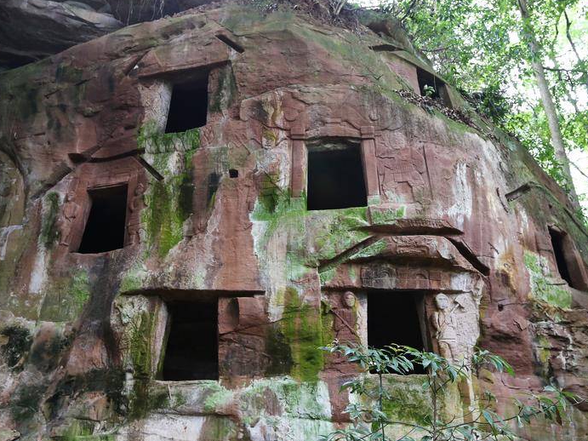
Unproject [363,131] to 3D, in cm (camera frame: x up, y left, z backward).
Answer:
(146, -115, -884)

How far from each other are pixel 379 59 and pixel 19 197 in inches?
276

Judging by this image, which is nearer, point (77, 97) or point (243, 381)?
point (243, 381)

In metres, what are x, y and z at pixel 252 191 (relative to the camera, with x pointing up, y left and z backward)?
(0.46, 0.65, -8.53)

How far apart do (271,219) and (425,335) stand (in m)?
2.83

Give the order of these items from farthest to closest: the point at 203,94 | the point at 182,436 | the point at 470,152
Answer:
the point at 203,94 → the point at 470,152 → the point at 182,436

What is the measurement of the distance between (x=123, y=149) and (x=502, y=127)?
853cm

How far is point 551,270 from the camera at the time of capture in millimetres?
8979

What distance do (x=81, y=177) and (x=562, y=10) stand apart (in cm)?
1423

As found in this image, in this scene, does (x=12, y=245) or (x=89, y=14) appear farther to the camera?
(x=89, y=14)

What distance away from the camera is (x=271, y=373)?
7363 mm

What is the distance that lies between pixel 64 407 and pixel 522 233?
7570 millimetres

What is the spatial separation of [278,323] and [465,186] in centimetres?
365

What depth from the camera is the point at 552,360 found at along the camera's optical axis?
8052mm

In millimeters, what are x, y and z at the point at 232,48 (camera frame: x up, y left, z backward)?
(3171, 1129, -10001)

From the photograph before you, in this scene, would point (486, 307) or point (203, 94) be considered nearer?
point (486, 307)

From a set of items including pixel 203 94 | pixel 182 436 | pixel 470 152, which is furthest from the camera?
pixel 203 94

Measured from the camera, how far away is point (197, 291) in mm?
7874

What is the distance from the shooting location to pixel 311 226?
26.5 ft

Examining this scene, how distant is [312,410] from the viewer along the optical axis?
23.1ft

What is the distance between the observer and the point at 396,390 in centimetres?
714

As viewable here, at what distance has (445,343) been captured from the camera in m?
7.55

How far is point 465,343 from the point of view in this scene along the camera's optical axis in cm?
763
